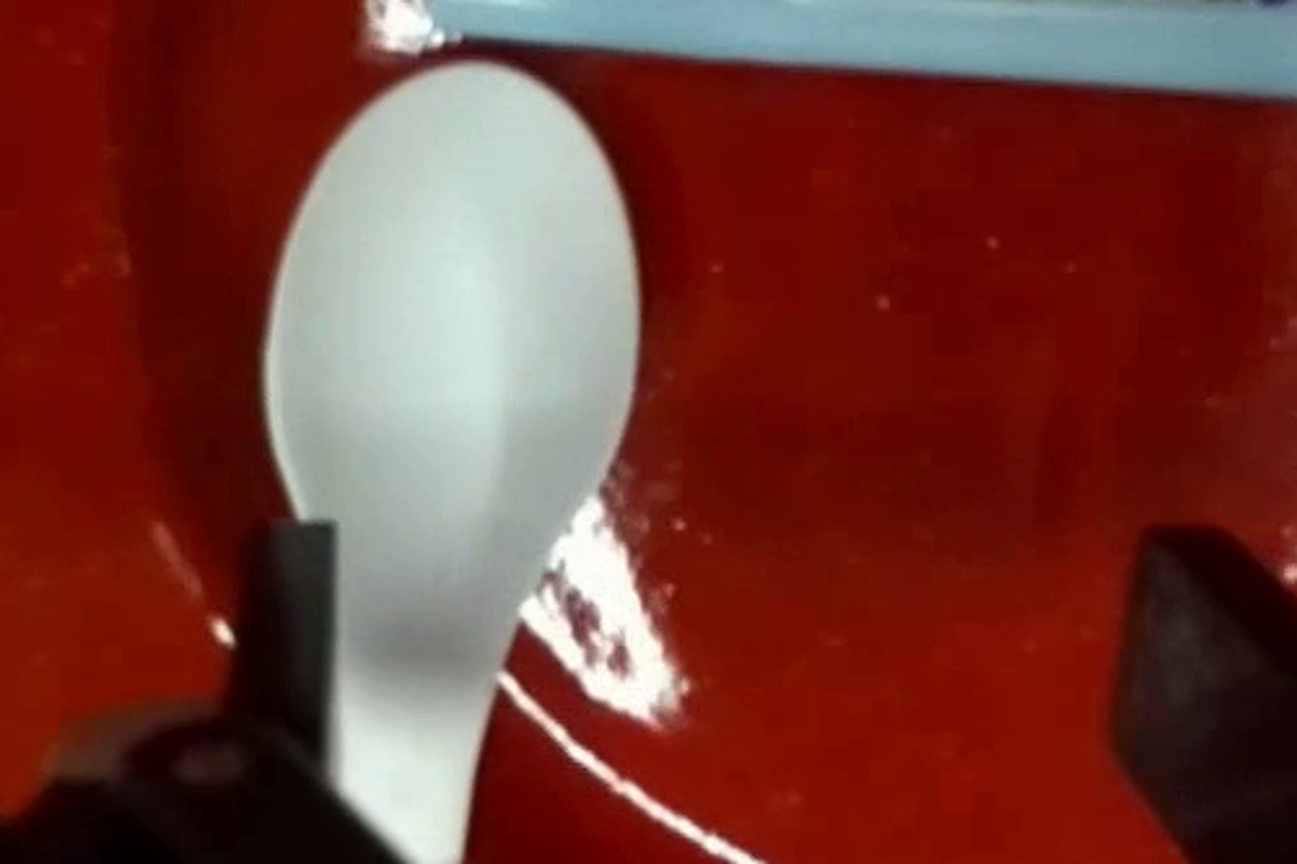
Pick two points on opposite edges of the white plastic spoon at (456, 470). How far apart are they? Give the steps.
Real size ~ 3.0 cm
Endpoints: (270, 438), (592, 494)
Size in the image = sqrt((592 - 270)**2 + (494 - 438)**2) = 327 px
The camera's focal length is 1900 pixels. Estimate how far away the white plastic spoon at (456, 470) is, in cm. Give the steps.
Distance from the camera = focal length * real size / size in the image = 1900 * 3.0 / 327 = 17.4 cm
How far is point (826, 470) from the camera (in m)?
0.178
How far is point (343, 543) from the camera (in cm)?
17.5
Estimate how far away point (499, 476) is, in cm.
17.4
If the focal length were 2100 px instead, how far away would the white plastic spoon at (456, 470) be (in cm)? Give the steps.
Distance from the camera = focal length * real size / size in the image = 2100 * 3.0 / 327 = 19.3 cm
